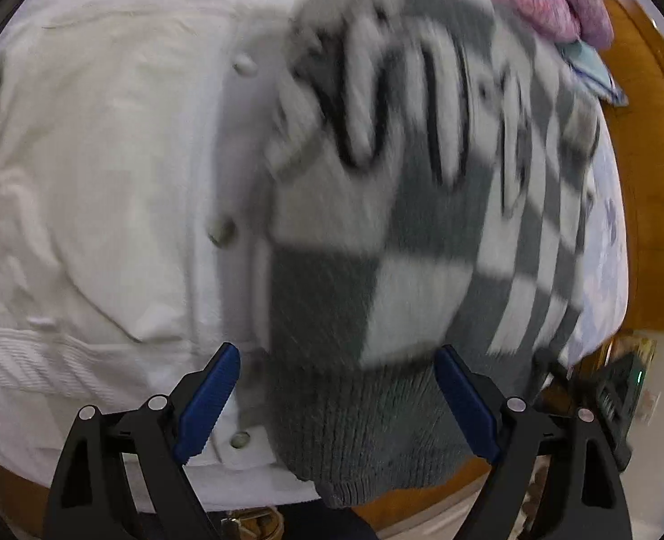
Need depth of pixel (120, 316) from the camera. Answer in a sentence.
From the viewpoint of this photo, pixel (120, 316) is 109 millimetres away.
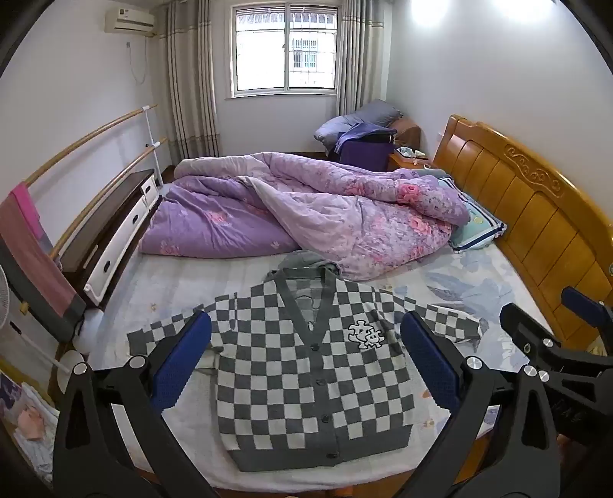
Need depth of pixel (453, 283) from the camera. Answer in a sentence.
From the viewpoint of this photo, pixel (453, 283) is 885 millimetres away.
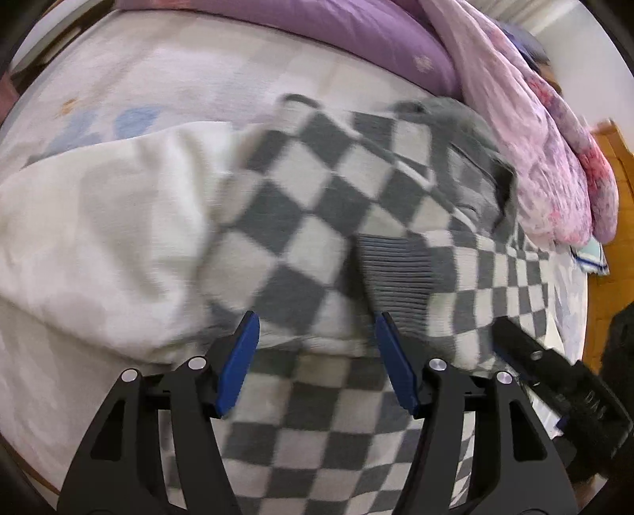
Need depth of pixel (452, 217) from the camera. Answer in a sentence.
From the viewpoint of this photo, pixel (452, 217) is 240 millimetres away.
